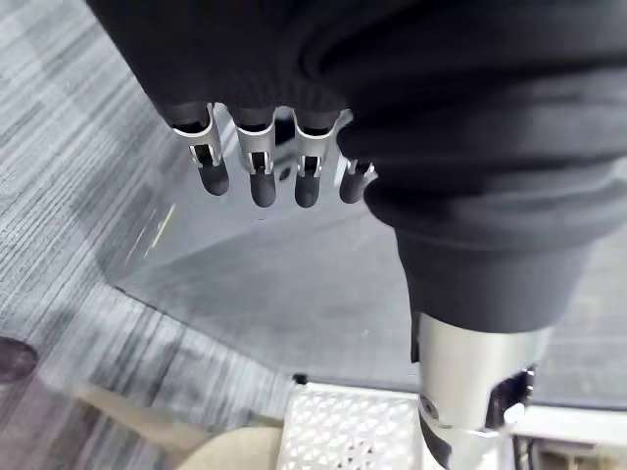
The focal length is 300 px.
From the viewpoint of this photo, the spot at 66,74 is 572 mm away.
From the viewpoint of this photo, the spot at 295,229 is 304 mm away.
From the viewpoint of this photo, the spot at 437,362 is 78 mm away.
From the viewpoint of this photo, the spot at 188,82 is 73 mm away.
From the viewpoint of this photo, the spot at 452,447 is 104 mm away.
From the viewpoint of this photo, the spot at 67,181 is 539 mm away.
